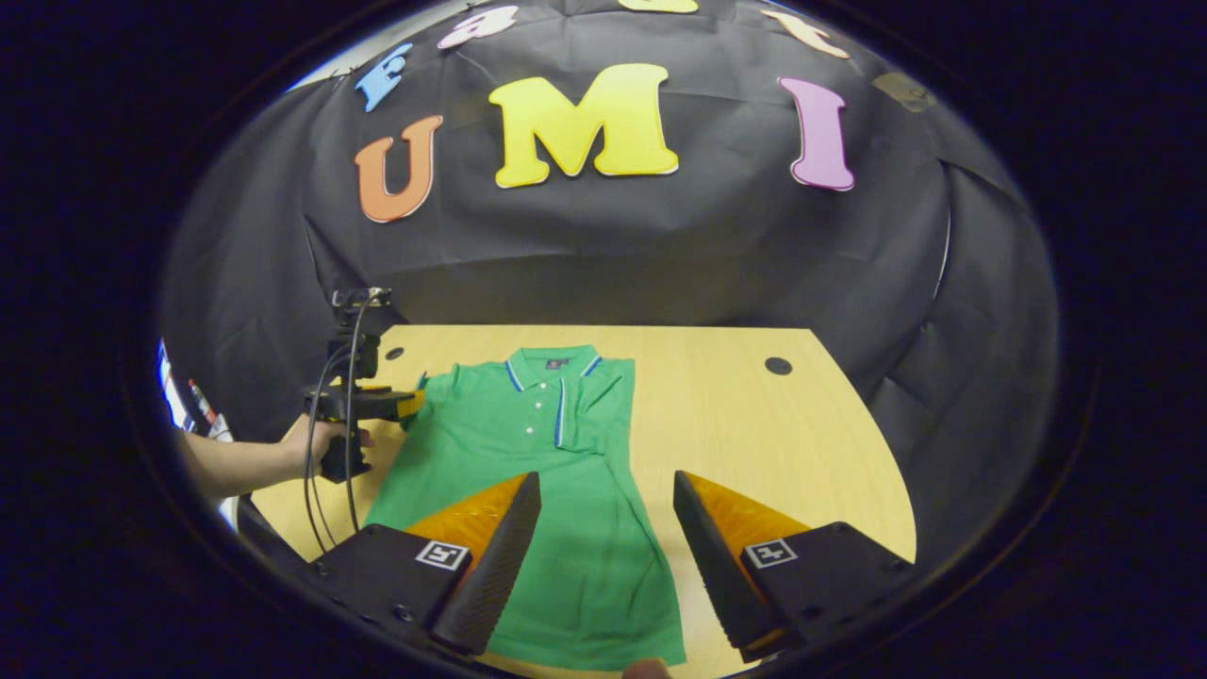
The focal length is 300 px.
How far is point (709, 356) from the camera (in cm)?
54.1
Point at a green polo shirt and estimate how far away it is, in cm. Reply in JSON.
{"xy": [525, 413], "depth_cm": 43.5}
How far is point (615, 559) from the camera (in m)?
0.236
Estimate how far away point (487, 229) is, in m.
0.546
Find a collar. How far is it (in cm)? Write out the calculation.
Position in the image: (585, 356)
Edge pixels: (508, 372), (597, 352)
Apparent span = √((597 − 508)² + (372 − 352)²) = 91 px
Real span ≈ 16.8 cm
Distance = focal length × real span / apparent span = 300 × 16.8 / 91 = 55.4 cm
